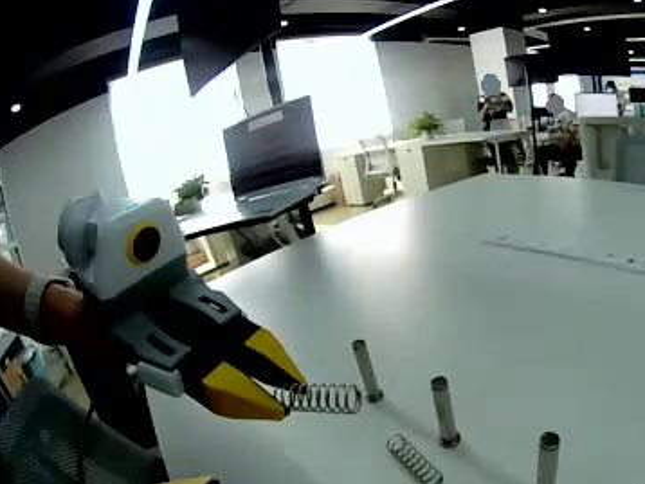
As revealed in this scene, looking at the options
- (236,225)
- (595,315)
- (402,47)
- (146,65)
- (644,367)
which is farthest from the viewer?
(402,47)

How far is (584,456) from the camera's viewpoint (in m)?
0.179

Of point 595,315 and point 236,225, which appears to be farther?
point 236,225

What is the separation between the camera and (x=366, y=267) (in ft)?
2.101

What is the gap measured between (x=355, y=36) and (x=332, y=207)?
2319 mm

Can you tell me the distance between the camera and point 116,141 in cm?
379.0

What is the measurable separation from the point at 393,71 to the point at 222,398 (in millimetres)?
5260

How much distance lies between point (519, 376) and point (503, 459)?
0.308 ft

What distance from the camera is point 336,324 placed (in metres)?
0.477

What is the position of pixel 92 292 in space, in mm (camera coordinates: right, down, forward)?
(-156, 25, 222)

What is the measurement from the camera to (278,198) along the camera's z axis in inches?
40.31

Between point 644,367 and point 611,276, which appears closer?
point 644,367

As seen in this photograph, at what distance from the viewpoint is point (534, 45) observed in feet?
15.228

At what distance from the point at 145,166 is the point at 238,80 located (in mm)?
1378

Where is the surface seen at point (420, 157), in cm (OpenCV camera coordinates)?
(97.0, -89.2, 379.4)

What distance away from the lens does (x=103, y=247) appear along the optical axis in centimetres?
21.1

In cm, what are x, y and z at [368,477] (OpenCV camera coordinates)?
(2.6, 16.5, 23.2)

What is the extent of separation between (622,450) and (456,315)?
0.252 m

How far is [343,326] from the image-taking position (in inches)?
18.26

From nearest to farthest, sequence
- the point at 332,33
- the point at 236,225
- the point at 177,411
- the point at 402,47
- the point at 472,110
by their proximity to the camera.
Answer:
the point at 177,411
the point at 236,225
the point at 332,33
the point at 402,47
the point at 472,110

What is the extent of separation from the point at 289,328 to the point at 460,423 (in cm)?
29.2

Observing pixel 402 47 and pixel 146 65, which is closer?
pixel 146 65

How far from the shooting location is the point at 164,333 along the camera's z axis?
22.5 cm
